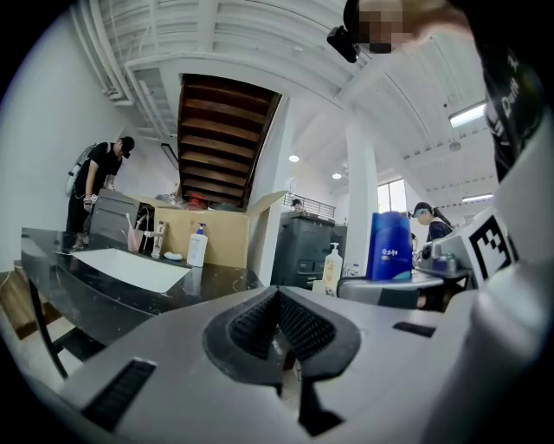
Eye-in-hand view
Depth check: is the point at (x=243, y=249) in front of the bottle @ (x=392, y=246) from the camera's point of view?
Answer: No.
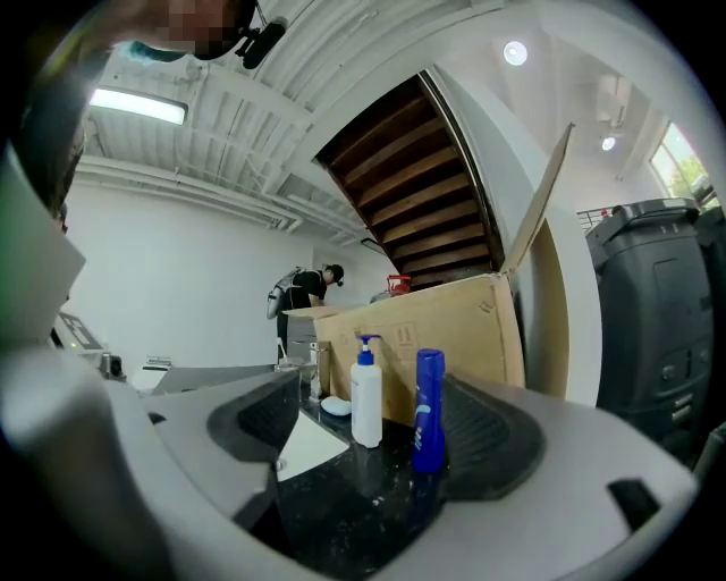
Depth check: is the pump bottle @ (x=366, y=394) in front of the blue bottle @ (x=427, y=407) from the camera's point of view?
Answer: No.
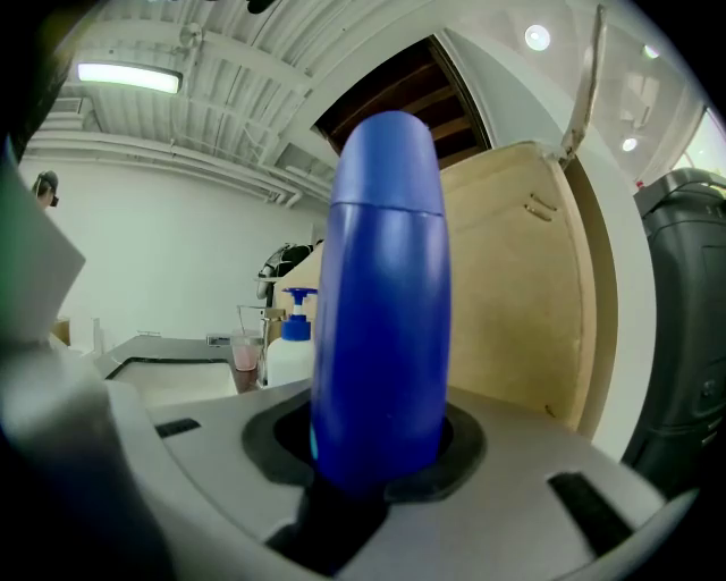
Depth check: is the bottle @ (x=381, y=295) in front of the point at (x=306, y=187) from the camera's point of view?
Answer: Yes.
